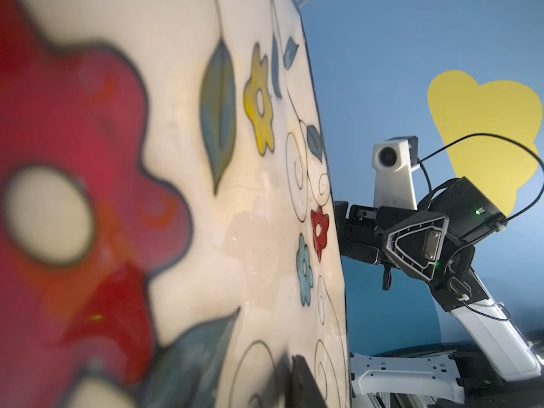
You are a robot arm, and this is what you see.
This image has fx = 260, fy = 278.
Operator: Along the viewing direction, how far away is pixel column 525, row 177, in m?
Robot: 0.637 m
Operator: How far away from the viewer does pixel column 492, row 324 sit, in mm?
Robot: 367 mm
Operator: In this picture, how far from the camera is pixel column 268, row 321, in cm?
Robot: 9.3 cm
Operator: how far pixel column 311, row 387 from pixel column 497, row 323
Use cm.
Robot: 43.3 cm
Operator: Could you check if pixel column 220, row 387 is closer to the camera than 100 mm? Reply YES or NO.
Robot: YES
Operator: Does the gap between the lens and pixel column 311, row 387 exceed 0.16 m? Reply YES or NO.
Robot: NO
